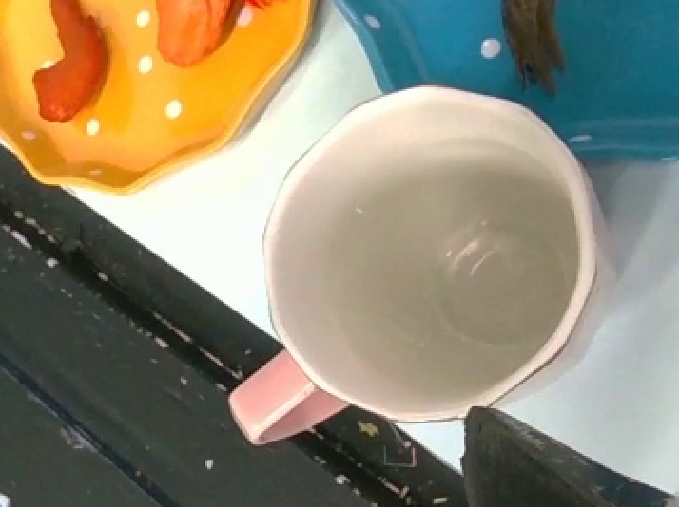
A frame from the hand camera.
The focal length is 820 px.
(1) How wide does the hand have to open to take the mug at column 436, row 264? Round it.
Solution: Around 8 centimeters.
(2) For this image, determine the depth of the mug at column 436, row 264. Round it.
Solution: Around 29 centimeters.
